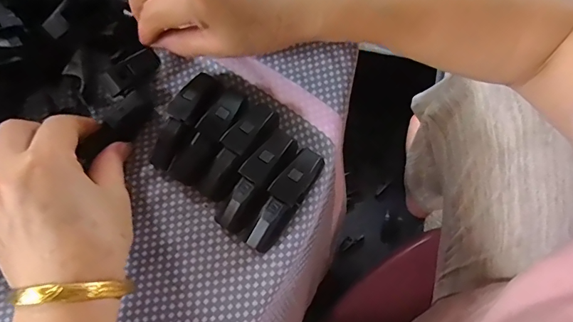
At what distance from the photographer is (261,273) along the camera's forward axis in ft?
0.847

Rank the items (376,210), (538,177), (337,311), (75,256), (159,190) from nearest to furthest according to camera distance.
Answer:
1. (75,256)
2. (159,190)
3. (538,177)
4. (337,311)
5. (376,210)

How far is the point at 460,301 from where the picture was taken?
0.399 metres

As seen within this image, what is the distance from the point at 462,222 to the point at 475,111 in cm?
12.3

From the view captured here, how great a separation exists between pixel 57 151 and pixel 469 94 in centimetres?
34.7

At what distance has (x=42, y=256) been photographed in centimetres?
20.5

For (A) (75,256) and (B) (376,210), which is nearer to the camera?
(A) (75,256)

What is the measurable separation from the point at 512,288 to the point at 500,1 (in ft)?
0.687

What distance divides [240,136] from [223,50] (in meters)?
0.059

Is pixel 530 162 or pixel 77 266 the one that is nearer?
pixel 77 266

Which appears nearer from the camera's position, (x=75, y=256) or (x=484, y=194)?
(x=75, y=256)

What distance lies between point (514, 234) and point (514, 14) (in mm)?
217

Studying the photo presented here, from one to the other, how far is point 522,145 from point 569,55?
0.110 metres

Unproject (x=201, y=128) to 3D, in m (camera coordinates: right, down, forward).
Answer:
(-0.054, -0.021, 0.263)

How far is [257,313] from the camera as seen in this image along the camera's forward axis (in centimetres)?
25.3

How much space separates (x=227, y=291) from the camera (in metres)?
0.256

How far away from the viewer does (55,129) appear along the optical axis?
0.771 ft

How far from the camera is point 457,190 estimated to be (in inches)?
16.65

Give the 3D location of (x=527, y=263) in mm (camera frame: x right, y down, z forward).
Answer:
(235, 100, 382)

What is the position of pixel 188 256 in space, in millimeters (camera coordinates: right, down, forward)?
(-62, 61, 265)

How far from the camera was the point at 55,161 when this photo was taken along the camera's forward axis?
0.710 feet

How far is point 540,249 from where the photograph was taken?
372 millimetres

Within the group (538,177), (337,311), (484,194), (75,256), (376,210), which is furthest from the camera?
(376,210)
